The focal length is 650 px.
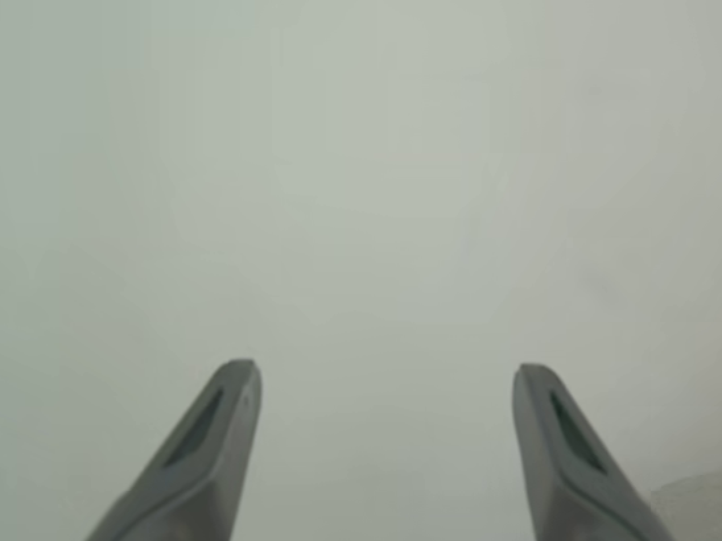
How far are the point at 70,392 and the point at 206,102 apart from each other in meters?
0.333

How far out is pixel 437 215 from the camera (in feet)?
1.825

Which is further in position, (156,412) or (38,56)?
(156,412)

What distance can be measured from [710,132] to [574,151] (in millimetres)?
106

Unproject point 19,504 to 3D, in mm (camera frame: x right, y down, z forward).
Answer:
(-393, 267, 716)

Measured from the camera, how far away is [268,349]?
614 mm

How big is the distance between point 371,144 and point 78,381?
15.23 inches

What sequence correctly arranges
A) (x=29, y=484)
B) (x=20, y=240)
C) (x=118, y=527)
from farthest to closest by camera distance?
(x=29, y=484)
(x=20, y=240)
(x=118, y=527)

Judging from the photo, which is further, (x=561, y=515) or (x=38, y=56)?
(x=38, y=56)

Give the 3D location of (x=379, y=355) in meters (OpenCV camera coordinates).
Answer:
(0.015, 0.080, 0.598)

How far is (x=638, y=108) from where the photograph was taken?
0.508m

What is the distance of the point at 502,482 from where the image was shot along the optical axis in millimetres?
610

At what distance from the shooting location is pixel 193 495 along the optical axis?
0.078 metres

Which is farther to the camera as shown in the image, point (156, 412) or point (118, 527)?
point (156, 412)

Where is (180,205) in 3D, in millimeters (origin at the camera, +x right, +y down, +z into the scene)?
(-164, -58, 593)

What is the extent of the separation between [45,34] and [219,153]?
0.176 meters

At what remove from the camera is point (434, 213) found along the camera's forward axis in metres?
0.556

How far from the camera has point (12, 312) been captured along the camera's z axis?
0.650m

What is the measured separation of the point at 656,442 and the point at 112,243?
1.786 feet

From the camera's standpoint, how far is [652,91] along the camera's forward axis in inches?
19.82

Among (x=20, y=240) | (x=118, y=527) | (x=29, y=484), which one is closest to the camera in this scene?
(x=118, y=527)

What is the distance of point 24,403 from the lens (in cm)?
67.7

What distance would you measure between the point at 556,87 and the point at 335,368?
0.313 metres
